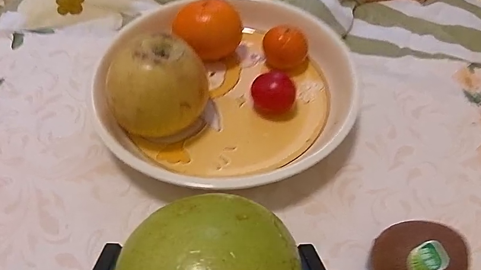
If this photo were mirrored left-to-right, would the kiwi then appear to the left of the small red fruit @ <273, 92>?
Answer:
yes
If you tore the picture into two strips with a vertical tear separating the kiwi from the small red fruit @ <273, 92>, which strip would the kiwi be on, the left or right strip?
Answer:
right
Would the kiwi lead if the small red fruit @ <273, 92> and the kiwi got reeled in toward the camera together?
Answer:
yes
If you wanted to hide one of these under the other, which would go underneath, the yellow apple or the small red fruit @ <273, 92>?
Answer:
the small red fruit
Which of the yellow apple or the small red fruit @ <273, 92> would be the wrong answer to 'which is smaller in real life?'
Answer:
the yellow apple
